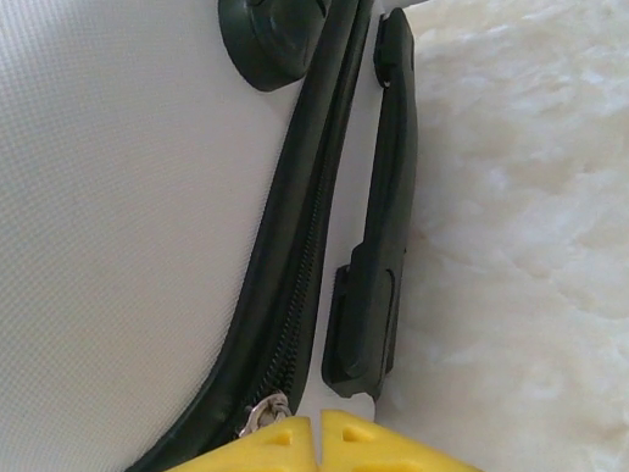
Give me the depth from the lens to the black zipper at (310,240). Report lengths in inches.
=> About 5.3in from the camera.
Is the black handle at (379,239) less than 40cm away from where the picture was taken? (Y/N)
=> Y.
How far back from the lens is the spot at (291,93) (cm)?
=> About 14.3cm.
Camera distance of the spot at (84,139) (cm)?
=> The camera is 9.2cm from the spot at (84,139).
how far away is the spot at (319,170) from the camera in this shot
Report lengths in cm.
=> 14.4cm, roughly.
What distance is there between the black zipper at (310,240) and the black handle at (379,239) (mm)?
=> About 31mm apart.
